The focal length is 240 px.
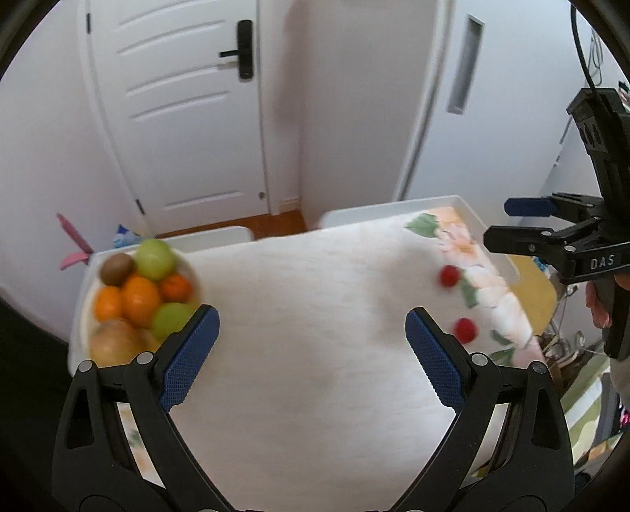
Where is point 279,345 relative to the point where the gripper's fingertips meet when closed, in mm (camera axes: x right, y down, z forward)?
(-37, 81, 117)

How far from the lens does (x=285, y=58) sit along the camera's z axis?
80.0cm

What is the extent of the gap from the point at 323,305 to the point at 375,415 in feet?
0.472

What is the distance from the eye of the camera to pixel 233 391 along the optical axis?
0.207 meters

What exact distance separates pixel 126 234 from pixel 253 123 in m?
0.727

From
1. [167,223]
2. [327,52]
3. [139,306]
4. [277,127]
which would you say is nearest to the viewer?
[139,306]

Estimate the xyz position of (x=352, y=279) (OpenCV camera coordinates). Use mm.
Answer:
(50, 50, 310)

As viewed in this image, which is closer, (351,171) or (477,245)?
(477,245)

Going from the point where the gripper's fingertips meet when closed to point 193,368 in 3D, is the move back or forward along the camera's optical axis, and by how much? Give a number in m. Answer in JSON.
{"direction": "back", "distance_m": 0.053}

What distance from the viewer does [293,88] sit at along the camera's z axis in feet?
3.020

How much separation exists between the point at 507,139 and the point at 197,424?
78.3cm

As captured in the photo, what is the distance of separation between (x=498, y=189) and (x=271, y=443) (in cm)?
79.8

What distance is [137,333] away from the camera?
19.8 cm

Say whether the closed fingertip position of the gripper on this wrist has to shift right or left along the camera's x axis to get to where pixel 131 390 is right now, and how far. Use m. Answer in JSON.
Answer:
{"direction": "left", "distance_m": 0.055}

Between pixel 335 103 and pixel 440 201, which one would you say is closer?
pixel 440 201

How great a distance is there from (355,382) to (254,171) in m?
1.158

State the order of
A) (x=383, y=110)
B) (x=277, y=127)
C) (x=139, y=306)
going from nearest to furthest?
1. (x=139, y=306)
2. (x=383, y=110)
3. (x=277, y=127)

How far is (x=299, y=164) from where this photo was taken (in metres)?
1.249

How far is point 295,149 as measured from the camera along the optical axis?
117.3cm

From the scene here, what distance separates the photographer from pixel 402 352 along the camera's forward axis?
0.244 metres

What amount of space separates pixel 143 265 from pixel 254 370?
17.6 centimetres

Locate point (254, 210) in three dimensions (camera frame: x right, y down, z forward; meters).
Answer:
(-0.349, -0.180, 1.400)

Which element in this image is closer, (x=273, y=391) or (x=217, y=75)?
(x=273, y=391)

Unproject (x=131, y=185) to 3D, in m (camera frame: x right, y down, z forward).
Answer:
(-0.963, -0.291, 0.987)

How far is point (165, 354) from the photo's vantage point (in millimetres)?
67

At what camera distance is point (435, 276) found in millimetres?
318

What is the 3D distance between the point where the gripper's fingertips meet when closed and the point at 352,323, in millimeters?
159
